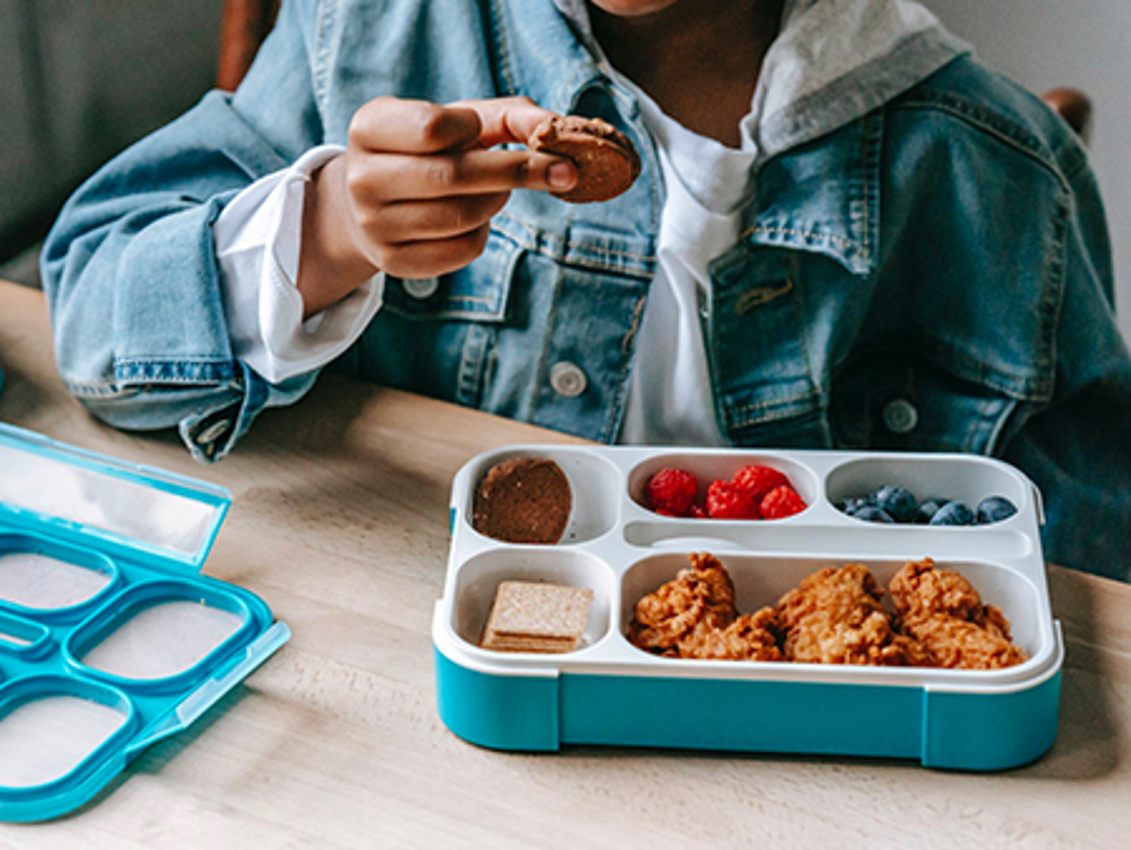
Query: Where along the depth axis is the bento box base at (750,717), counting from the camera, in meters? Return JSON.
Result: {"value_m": 0.781}
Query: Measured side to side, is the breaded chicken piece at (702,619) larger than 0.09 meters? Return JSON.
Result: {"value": false}
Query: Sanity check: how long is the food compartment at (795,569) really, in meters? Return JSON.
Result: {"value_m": 0.187}
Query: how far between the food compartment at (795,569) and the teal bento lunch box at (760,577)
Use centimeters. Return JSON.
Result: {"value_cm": 1.6}
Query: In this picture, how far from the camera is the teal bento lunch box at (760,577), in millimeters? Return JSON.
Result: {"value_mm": 841}
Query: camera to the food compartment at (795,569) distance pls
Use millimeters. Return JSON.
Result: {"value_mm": 838}
